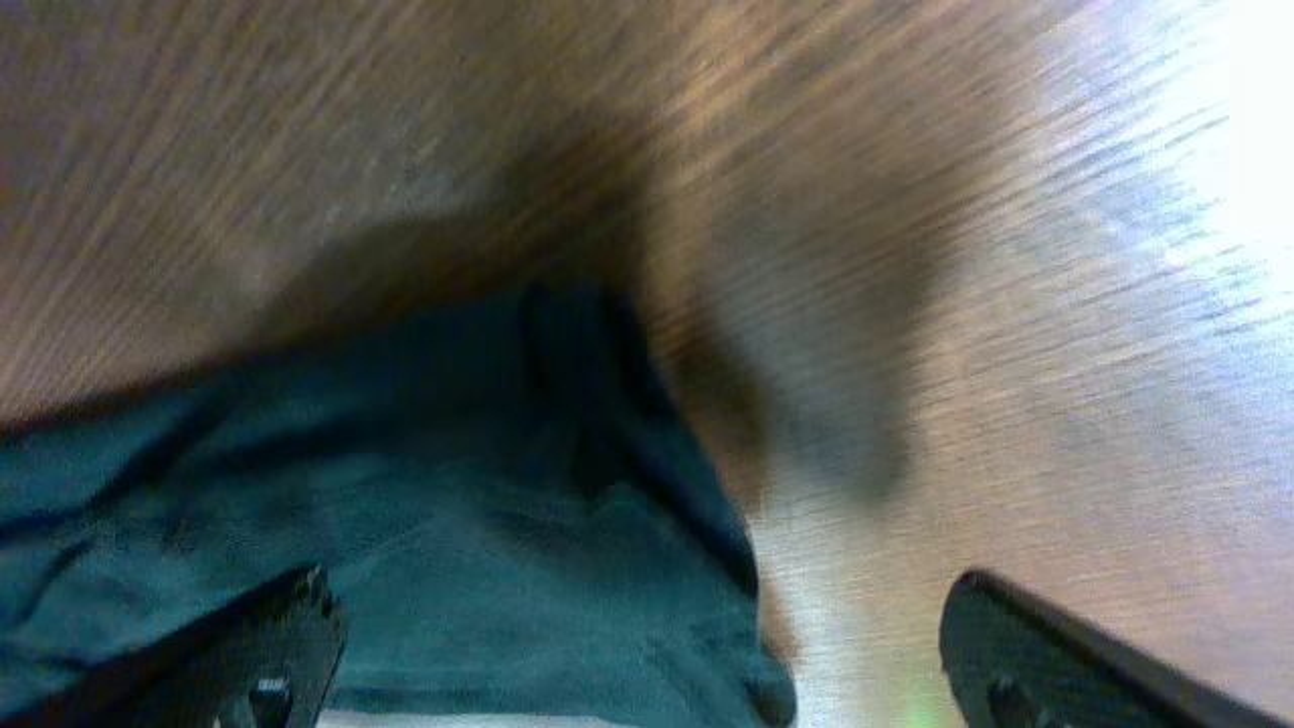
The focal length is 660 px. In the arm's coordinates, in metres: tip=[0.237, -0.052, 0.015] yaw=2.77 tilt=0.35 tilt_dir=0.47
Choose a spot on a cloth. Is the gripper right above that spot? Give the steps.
Cloth: pixel (455, 456)
Where the gripper would land: (677, 470)
Error right in the picture ~ -0.041 m
Error up in the picture ~ -0.003 m
Picture right, in the arm's axes = (cos(yaw), sin(yaw)) = (cos(2.77), sin(2.77)) = (-0.932, 0.363)
Picture up, in the arm's axes = (-sin(yaw), cos(yaw)) = (-0.363, -0.932)
Move = error right * picture right + error up * picture up = -0.041 * (-0.932, 0.363) + (-0.003) * (-0.363, -0.932) = (0.039, -0.012) m
Target = tip + move = (0.237, -0.052) + (0.039, -0.012) = (0.276, -0.064) m
Length of the move = sqrt(0.039**2 + (-0.012)**2) = 0.041 m
Lined up (within 0.02 m)? 0.041 >= 0.02, so no
